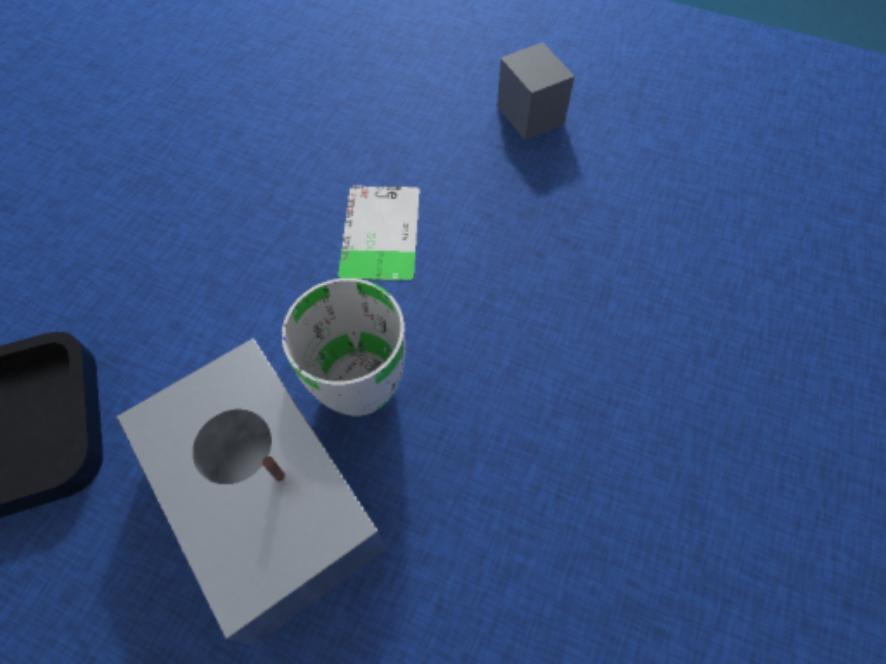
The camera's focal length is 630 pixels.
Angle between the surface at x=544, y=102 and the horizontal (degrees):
90
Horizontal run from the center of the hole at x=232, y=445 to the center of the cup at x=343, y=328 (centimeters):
8.2
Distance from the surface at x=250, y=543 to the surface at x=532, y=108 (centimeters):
36.7
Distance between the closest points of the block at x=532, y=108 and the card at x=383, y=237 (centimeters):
10.0
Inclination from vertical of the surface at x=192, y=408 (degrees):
90
